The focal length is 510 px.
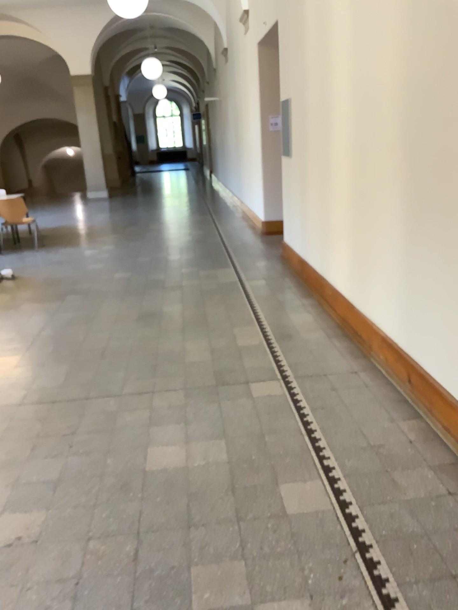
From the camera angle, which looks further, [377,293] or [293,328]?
[293,328]

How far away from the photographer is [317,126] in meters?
4.44

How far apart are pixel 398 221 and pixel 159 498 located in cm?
196

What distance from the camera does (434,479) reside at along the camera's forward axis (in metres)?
2.24

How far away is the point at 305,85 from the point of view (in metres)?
4.75

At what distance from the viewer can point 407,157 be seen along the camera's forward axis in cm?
273

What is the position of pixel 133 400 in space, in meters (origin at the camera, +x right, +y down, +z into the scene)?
(-0.57, 0.62, 3.10)

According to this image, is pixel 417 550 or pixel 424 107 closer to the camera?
pixel 417 550

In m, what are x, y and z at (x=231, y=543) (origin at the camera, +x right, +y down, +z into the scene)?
(0.01, 0.94, 1.97)

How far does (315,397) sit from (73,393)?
1.50 metres

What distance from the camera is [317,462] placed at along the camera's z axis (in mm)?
2406

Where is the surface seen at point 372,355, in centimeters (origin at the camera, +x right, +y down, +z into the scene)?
(96, 38, 339)

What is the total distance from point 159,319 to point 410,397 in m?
2.30

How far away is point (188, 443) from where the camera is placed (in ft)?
8.65

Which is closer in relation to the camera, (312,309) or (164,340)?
(164,340)

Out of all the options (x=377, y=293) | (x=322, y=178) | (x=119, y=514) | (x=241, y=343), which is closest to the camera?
(x=119, y=514)

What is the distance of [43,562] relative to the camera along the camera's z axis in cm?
193

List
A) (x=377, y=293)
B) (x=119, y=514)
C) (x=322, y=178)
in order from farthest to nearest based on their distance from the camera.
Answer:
(x=322, y=178), (x=377, y=293), (x=119, y=514)

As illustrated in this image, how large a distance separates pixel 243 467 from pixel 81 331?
2.33m

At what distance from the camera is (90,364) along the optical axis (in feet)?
11.9

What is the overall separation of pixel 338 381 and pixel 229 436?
0.86 meters

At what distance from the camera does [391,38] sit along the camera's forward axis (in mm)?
2811

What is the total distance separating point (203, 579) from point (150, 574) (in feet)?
0.64
